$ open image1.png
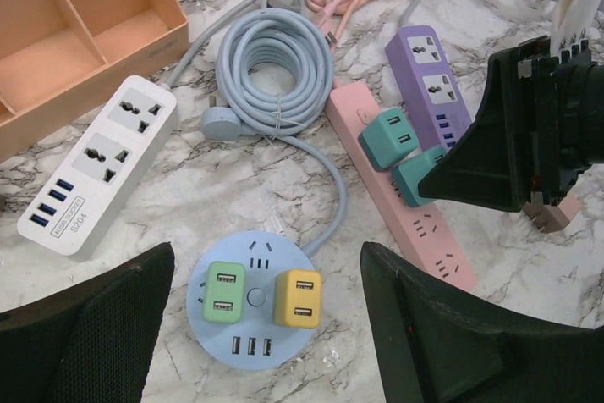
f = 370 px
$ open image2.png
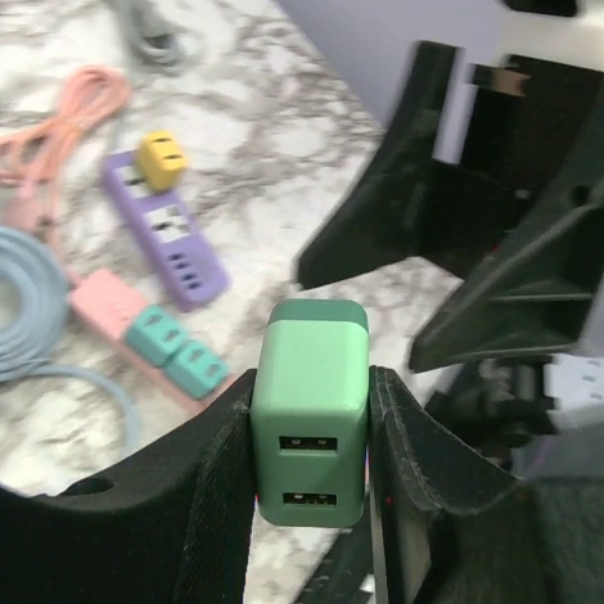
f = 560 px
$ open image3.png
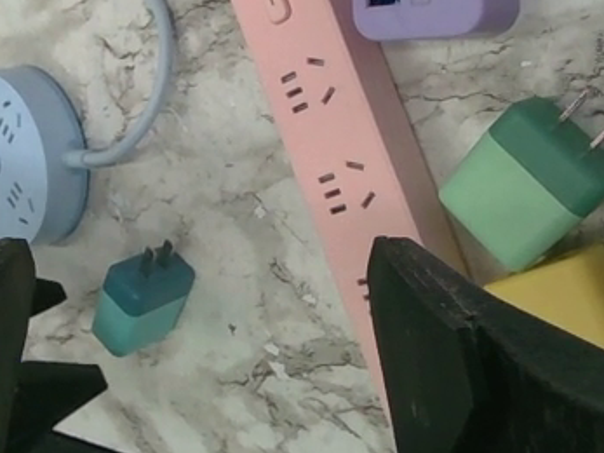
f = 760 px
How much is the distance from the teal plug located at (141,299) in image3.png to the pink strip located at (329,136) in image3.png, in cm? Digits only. 13.6
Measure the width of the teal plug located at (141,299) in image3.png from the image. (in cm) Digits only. 5.7
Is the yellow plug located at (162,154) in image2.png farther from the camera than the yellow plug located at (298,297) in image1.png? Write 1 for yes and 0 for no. 1
